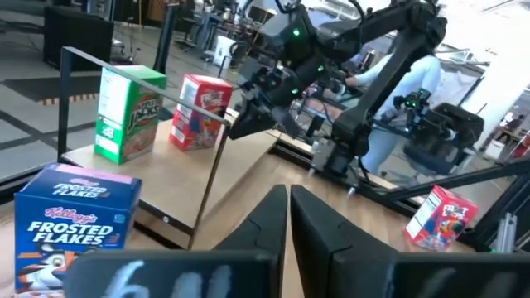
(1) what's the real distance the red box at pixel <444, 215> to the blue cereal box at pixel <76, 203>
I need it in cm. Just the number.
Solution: 57.8
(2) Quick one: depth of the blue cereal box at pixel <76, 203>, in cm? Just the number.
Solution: 18.6
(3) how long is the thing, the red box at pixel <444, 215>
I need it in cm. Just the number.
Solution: 12.5
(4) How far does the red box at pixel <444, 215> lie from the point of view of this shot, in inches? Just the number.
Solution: 20.0
